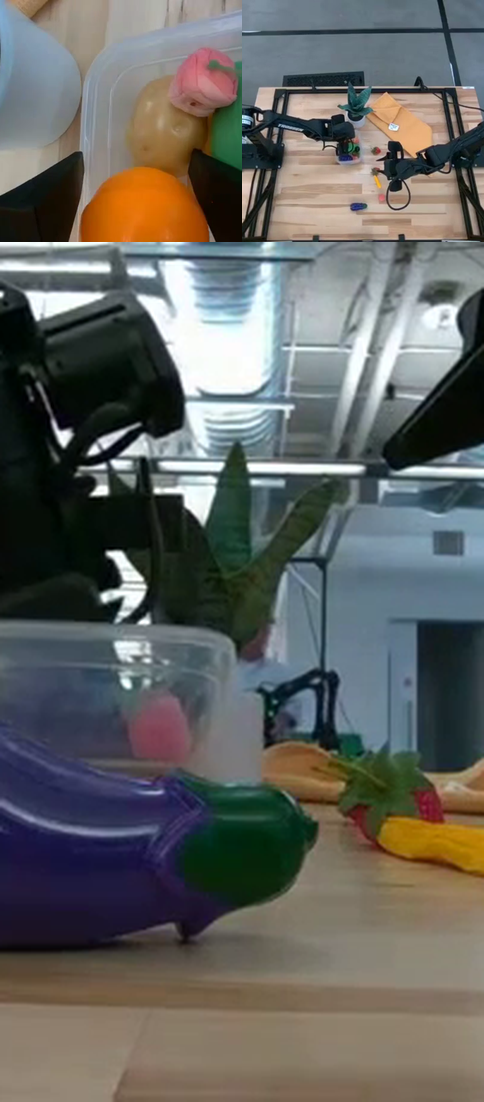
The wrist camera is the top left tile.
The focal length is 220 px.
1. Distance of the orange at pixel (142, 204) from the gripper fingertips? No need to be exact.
about 4cm
